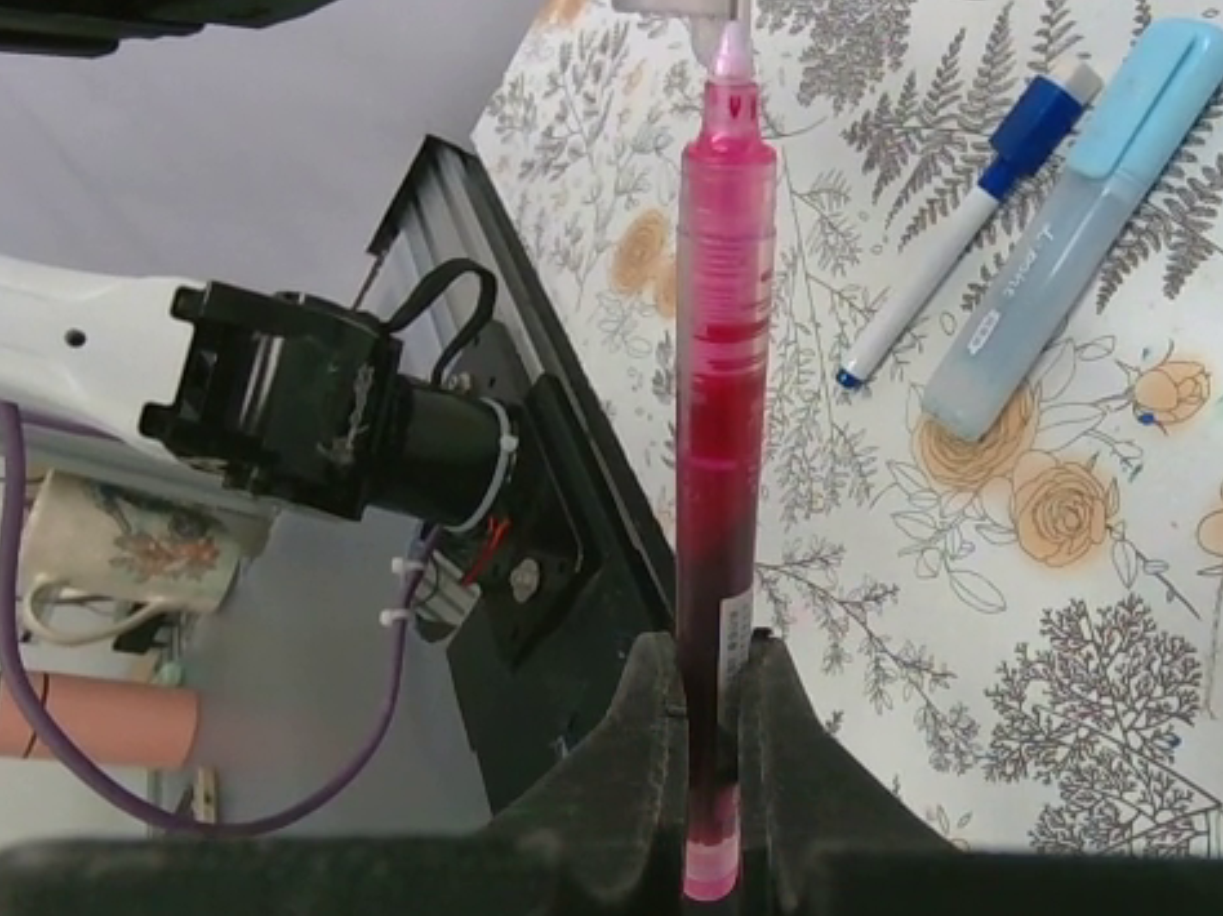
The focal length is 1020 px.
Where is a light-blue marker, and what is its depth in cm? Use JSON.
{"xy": [1079, 220], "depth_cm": 26.0}
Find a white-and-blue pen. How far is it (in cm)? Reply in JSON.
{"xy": [963, 210], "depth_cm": 29.7}
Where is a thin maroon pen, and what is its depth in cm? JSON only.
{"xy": [718, 393], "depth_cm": 10.7}
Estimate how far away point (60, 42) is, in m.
0.12
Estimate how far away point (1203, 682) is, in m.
0.22
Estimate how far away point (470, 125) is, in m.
0.68
